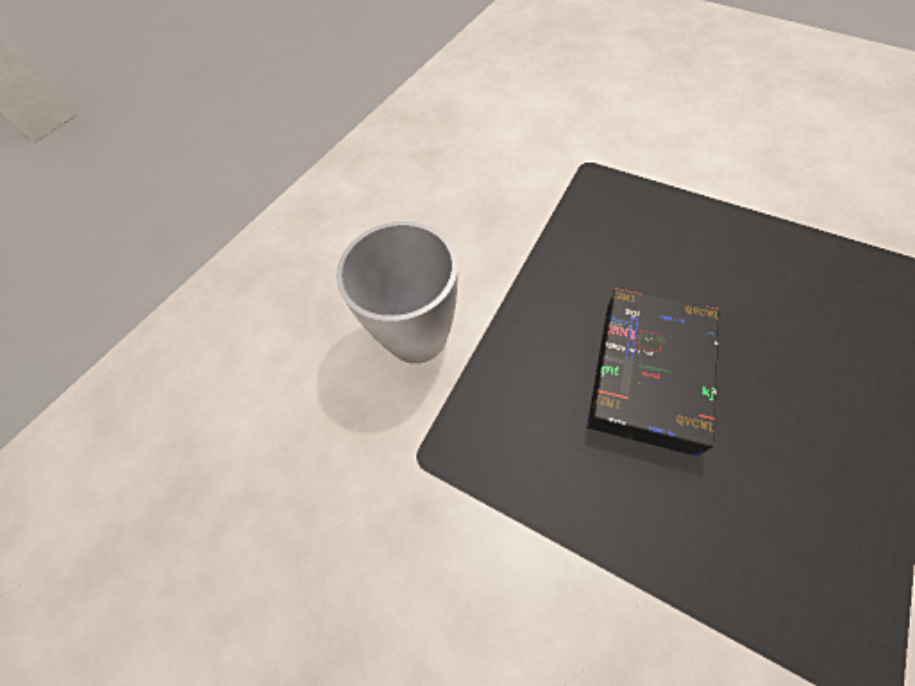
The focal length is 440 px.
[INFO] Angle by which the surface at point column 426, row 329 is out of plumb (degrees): 6
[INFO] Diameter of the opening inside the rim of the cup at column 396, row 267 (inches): 2.8
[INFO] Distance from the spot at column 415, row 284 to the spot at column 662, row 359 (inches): 7.6
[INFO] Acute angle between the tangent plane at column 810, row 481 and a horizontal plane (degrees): 0
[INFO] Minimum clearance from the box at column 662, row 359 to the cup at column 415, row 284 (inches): 4.4
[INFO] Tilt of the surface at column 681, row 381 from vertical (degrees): 90
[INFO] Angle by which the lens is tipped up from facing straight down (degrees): 28
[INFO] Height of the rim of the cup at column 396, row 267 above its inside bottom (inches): 3.6
